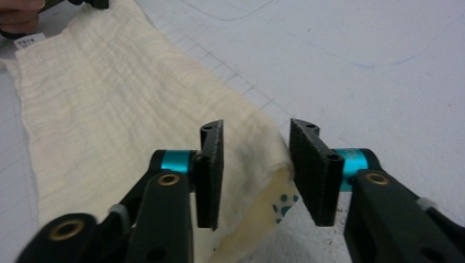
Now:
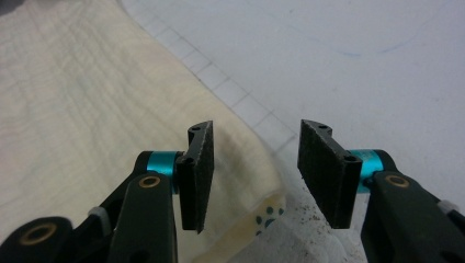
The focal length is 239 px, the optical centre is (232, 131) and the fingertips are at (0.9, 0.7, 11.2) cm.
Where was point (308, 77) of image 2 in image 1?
[327, 86]
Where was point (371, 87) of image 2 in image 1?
[385, 94]
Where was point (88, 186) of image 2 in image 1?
[125, 179]
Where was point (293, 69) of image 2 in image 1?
[312, 79]
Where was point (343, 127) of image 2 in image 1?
[361, 129]
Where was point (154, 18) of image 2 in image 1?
[184, 36]
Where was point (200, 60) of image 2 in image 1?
[226, 72]
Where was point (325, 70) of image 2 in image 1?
[342, 80]
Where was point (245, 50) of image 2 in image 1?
[267, 64]
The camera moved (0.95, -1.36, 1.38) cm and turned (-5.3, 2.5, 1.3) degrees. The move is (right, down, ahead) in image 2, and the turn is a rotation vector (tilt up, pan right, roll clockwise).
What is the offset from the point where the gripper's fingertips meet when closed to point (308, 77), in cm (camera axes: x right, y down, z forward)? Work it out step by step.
In image 1: (327, 86)
Lens distortion: small
With the camera's turn undone = (327, 86) rotated by (5.3, -2.5, -1.3) degrees = (316, 62)
Disparity in y = 62 - 77 = -15 px
Pixels from centre = 62 - 131 = -69 px
Depth = (focal length * move down - pixels from centre * move ahead) / disparity = (239 * (-1.36) - (-69) * 1.38) / (-15) = (-325.04 - (-95.22)) / (-15) = -229.82 / (-15) = 15.3 cm
Right of the camera = (x - centre x) * depth / focal length = (308 - 232) * 15.3 / 239 = 4.9 cm
Down from the camera = (y - centre y) * depth / focal length = (77 - 131) * 15.3 / 239 = -3.5 cm
Offset = (right, down, depth) - fingertips = (4.9, -3.5, 15.3) - (0.9, 0.7, 11.2) = (4.0, -4.2, 4.1) cm
Is that point where the fingertips would close? no
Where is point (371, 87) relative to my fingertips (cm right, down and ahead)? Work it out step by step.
In image 1: (385, 94)
Lens distortion: small
With the camera's turn undone = (385, 94) rotated by (5.3, -2.5, -1.3) degrees = (372, 69)
Disparity in y = 69 - 87 = -18 px
Pixels from centre = 69 - 131 = -62 px
Depth = (focal length * move down - pixels from centre * move ahead) / disparity = (239 * (-1.36) - (-62) * 1.38) / (-18) = (-325.04 - (-85.56)) / (-18) = -239.48 / (-18) = 13.3 cm
Right of the camera = (x - centre x) * depth / focal length = (371 - 232) * 13.3 / 239 = 7.7 cm
Down from the camera = (y - centre y) * depth / focal length = (87 - 131) * 13.3 / 239 = -2.4 cm
Offset = (right, down, depth) - fingertips = (7.7, -2.4, 13.3) - (0.9, 0.7, 11.2) = (6.8, -3.1, 2.1) cm
Is that point where the fingertips would close? no
